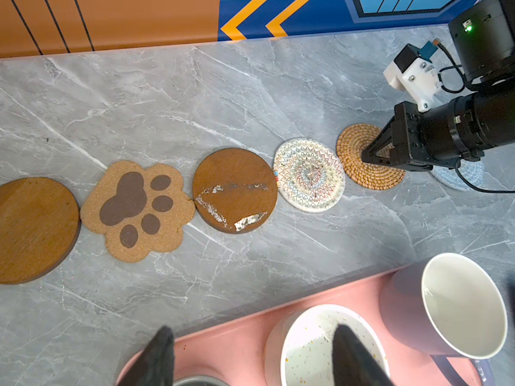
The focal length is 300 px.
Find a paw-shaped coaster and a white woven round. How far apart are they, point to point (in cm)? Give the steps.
Paw-shaped coaster: at (139, 207), depth ~ 35.4 cm
White woven round: at (308, 166), depth ~ 41.7 cm
Offset in the image plane ~ 21.6 cm
Depth offset = 41.7 - 35.4 = 6.3 cm
Distance = sqrt(offset in the image plane**2 + depth offset**2) = sqrt(21.6**2 + 6.3**2) = 22.5 cm
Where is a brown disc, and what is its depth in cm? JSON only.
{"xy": [21, 225], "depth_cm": 32.0}
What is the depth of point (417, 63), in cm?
36.5
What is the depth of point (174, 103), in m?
0.435
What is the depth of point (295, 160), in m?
0.419
